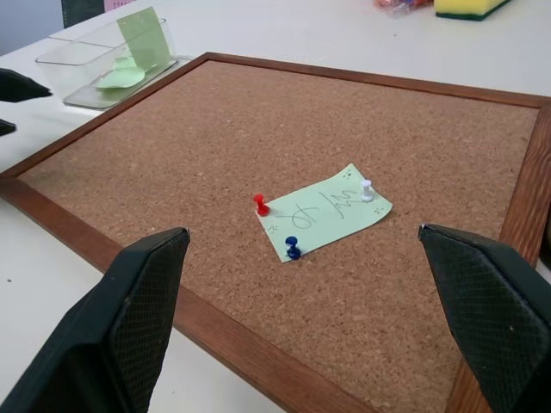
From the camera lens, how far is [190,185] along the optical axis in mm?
253

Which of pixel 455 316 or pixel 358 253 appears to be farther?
pixel 358 253

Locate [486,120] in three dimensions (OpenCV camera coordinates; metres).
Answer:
(0.166, -0.068, 0.257)

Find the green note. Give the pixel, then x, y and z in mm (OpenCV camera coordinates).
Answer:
(323,211), at (33, 2, 213)

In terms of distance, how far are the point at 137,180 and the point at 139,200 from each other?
2.6 cm

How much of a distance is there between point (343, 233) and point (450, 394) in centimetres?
9.3

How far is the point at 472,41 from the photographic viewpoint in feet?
1.27

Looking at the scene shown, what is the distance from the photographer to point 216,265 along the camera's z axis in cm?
19.6

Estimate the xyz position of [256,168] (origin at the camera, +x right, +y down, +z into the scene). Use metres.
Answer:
(-0.011, -0.030, 0.256)

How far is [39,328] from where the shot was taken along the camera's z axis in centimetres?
19.2

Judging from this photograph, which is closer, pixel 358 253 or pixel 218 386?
pixel 218 386

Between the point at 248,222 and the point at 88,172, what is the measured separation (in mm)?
162

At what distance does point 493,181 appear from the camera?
0.21m

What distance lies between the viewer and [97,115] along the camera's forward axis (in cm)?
38.2

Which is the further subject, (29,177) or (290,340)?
(29,177)

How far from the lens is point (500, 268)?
0.07 m

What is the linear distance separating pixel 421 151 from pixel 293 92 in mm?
145

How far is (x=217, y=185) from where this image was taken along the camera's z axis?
248 mm
